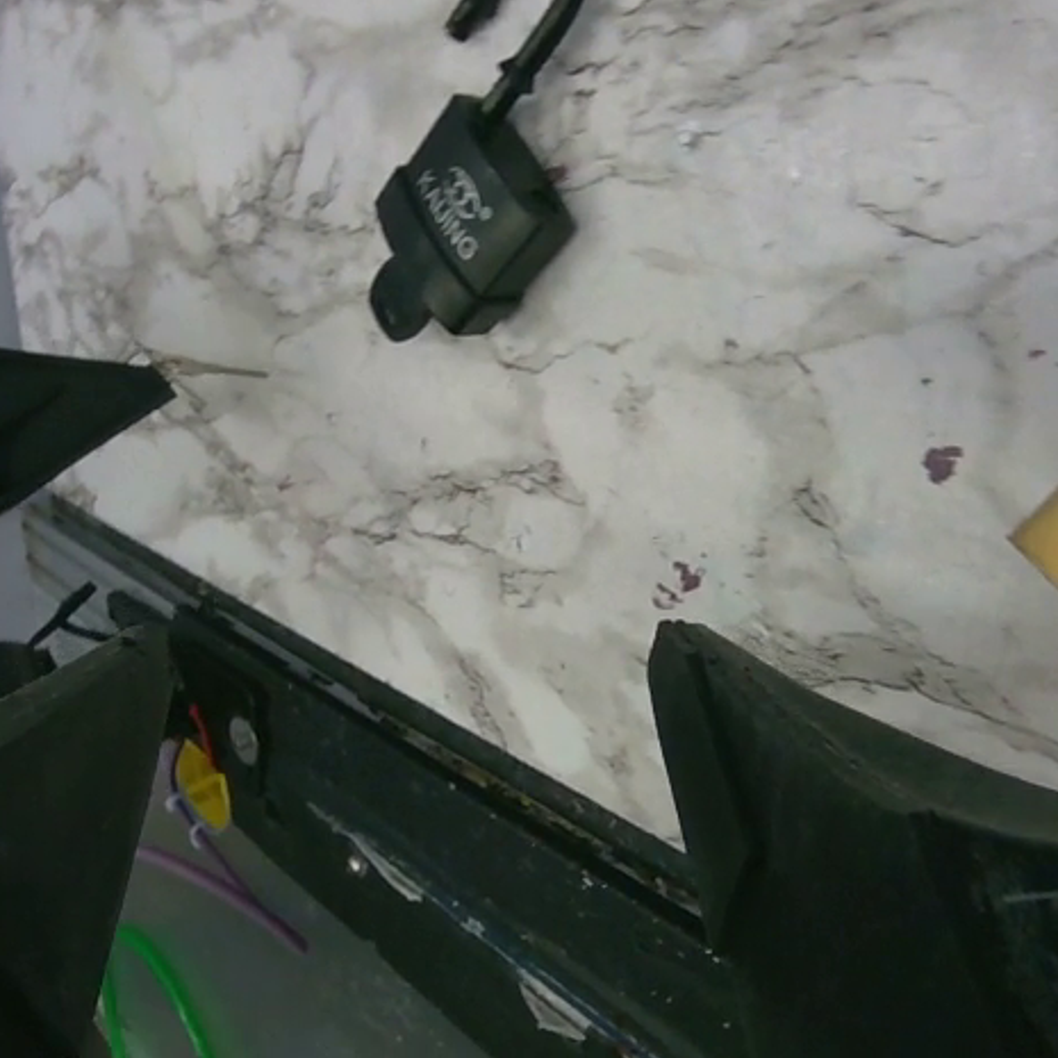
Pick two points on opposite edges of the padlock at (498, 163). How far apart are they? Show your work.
Real size ≈ 5.0 cm
Edge pixels: (441, 119), (572, 220)
Size in pixels = √((572 - 441)² + (220 - 119)²) = 165 px
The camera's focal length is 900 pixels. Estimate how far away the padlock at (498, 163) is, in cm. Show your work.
Distance = focal length × real size / size in pixels = 900 × 5.0 / 165 = 27.3 cm
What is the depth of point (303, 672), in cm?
46.2
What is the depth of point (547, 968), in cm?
35.2
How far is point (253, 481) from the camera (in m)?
0.445
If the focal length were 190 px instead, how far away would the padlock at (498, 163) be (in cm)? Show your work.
Distance = focal length × real size / size in pixels = 190 × 5.0 / 165 = 5.8 cm
